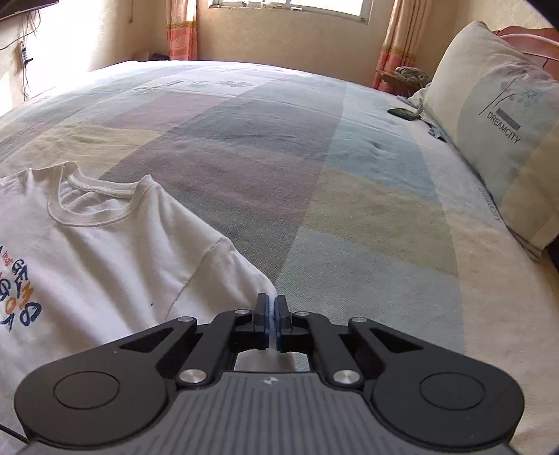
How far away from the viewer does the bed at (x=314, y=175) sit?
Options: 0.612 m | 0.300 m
0.300 m
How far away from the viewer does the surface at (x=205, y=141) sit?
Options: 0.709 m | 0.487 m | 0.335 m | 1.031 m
0.335 m
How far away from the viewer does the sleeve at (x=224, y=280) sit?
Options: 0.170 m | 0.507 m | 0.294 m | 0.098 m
0.170 m
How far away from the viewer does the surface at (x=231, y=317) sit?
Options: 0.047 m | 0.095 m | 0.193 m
0.095 m
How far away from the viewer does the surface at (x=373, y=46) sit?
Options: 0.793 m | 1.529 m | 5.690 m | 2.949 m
1.529 m
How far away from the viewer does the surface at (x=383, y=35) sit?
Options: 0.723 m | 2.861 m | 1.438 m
1.438 m
